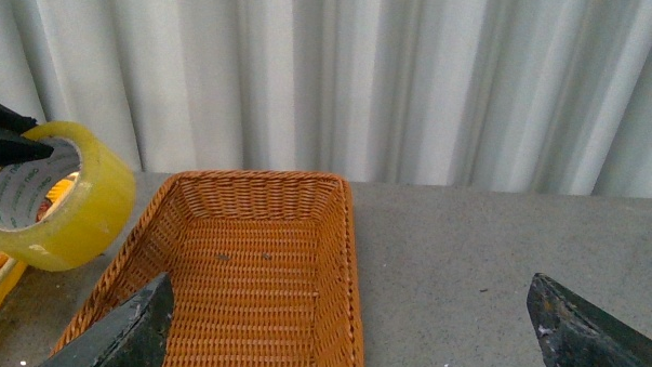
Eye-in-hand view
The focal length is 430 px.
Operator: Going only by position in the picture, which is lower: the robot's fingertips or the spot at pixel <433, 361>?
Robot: The spot at pixel <433, 361>.
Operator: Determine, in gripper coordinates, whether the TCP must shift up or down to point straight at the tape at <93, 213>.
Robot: Down.
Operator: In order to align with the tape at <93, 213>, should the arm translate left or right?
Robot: Left.
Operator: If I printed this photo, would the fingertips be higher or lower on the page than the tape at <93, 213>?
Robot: Lower.
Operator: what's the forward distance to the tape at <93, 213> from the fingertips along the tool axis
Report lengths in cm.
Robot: Approximately 18.6 cm.
